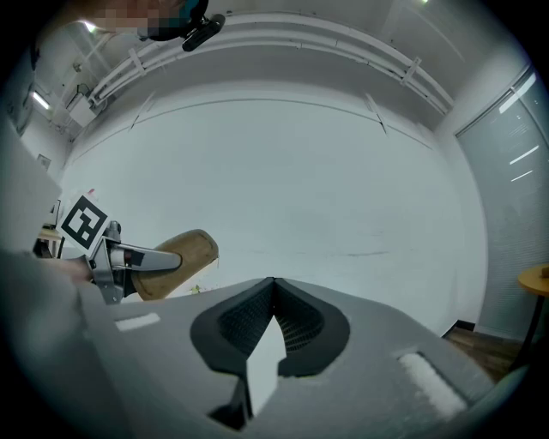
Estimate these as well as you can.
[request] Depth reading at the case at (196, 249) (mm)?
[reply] approx. 210mm
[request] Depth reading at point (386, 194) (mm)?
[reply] approx. 630mm
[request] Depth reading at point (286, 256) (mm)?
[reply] approx. 554mm
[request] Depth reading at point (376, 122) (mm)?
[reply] approx. 765mm
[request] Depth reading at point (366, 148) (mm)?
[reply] approx. 695mm
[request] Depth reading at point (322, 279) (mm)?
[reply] approx. 534mm
